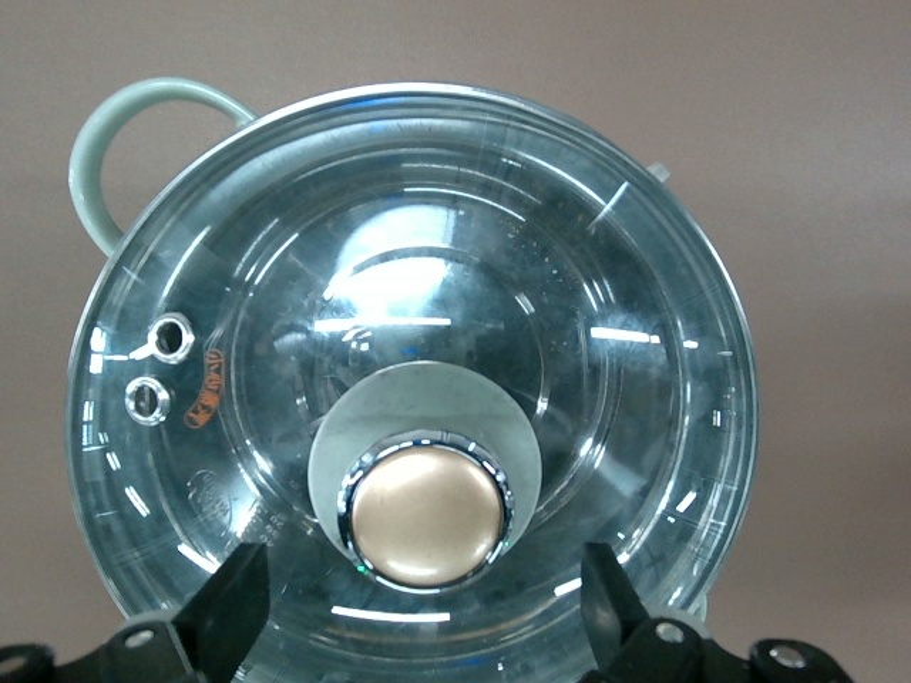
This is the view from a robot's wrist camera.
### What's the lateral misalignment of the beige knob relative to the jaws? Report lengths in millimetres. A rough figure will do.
right by 3 mm

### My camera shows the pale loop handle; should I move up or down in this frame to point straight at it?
up

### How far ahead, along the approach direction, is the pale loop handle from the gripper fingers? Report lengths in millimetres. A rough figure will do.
30 mm

